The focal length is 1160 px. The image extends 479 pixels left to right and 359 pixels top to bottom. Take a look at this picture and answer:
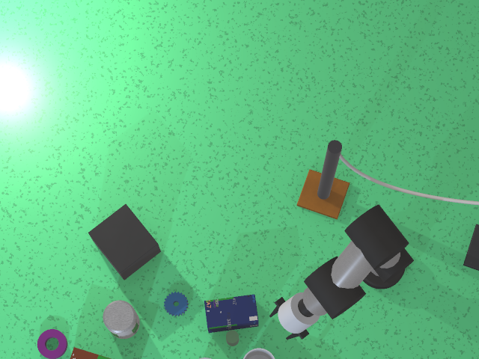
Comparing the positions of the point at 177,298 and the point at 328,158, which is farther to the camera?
the point at 177,298

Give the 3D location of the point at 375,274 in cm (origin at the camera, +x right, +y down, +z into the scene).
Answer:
(31.6, 22.0, 270.7)

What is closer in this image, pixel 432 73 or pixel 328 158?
pixel 328 158

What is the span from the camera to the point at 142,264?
2.75 meters

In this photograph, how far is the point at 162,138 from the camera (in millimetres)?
2844

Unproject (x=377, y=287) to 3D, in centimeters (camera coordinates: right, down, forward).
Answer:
(32.3, 25.3, 272.2)

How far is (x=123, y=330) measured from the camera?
2610 millimetres

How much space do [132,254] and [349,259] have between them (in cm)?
63.2

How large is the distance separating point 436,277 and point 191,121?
2.301 ft

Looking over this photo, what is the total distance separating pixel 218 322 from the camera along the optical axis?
8.674ft

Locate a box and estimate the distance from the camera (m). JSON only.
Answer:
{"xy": [231, 313], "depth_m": 2.649}

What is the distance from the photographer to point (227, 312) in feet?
8.70

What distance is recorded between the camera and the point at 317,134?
2.84 metres

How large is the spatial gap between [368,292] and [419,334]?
0.15m

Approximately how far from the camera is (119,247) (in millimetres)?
2680

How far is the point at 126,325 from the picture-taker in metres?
2.61

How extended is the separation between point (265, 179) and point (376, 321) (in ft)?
1.41

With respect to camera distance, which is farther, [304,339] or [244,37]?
[244,37]
